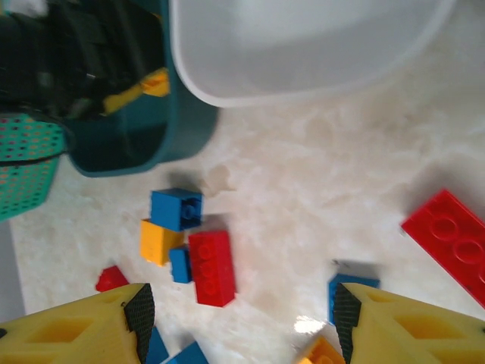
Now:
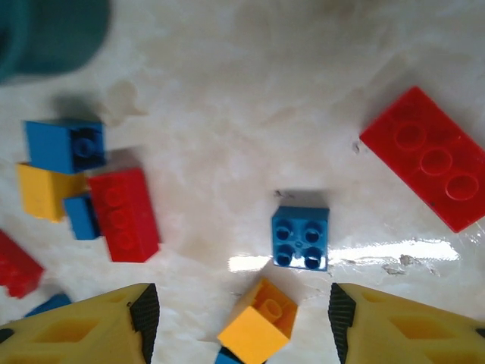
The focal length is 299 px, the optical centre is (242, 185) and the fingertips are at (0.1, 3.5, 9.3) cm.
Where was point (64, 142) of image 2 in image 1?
[176, 208]
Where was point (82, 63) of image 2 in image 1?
[194, 153]
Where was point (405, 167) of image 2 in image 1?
[441, 254]
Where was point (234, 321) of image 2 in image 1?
out of view
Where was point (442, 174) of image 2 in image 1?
[475, 263]
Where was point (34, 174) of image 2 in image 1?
[152, 229]
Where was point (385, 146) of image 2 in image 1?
[422, 234]
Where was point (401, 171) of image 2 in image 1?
[437, 256]
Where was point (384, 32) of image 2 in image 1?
[423, 142]
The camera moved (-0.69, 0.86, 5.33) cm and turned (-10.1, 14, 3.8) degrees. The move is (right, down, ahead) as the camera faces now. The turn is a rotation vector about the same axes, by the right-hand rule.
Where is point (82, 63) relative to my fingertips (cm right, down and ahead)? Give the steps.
Same point in image 1: (194, 153)
Lens distortion: small
With the camera's turn undone = (194, 153) rotated by (10.1, -14, -3.8) degrees = (107, 100)
Shift in y = 100 - 63 = 37 px
Pixels from centre = 100 - 185 = -85 px
Depth = (focal length · move down - pixels from centre · move ahead) / shift = (299 · 0.86 - (-85) · 5.33) / 37 = (257.14 - (-453.05)) / 37 = 710.19 / 37 = 19.2 cm
Right of the camera = (x - centre x) · depth / focal length = (82 - 242) · 19.2 / 299 = -10.3 cm
Down from the camera = (y - centre y) · depth / focal length = (63 - 185) · 19.2 / 299 = -7.8 cm
From the fingertips = (right, down, depth) - fingertips = (-10.3, -7.8, 19.2) - (0.1, 3.5, 9.3) = (-10.4, -11.3, 9.9) cm
Is that point where the fingertips would close? no
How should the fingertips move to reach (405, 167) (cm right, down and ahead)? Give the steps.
Same point in image 1: (441, 254)
Lens distortion: small
With the camera's turn undone = (441, 254) rotated by (10.1, -14, -3.8) degrees = (348, 186)
Shift in x = 348 - 405 = -57 px
Pixels from centre = 348 - 242 = 106 px
Depth = (focal length · move right - pixels from centre · move ahead) / shift = (299 · (-0.69) - 106 · 5.33) / (-57) = (-206.31 - 564.98) / (-57) = -771.29 / (-57) = 13.5 cm
Right of the camera = (x - centre x) · depth / focal length = (405 - 242) · 13.5 / 299 = 7.4 cm
Down from the camera = (y - centre y) · depth / focal length = (167 - 185) · 13.5 / 299 = -0.8 cm
From the fingertips = (right, down, depth) - fingertips = (7.4, -0.8, 13.5) - (0.1, 3.5, 9.3) = (7.3, -4.3, 4.2) cm
Is that point where the fingertips would close? no
